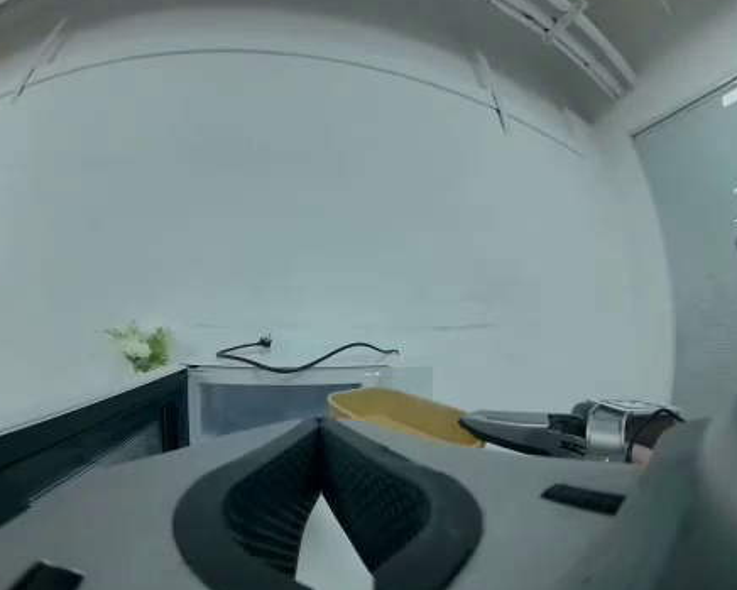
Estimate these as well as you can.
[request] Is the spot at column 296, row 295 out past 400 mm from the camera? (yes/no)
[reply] Yes.
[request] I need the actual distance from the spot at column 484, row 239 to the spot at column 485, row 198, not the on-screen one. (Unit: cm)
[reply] About 20.1 cm apart.
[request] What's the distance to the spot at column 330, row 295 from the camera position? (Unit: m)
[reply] 0.767 m from the camera.
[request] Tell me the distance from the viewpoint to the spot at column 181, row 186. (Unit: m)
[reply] Close to 0.654 m.
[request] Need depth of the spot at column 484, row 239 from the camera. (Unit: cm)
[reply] Around 100.5 cm.
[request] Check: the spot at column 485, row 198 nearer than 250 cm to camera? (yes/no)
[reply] Yes.
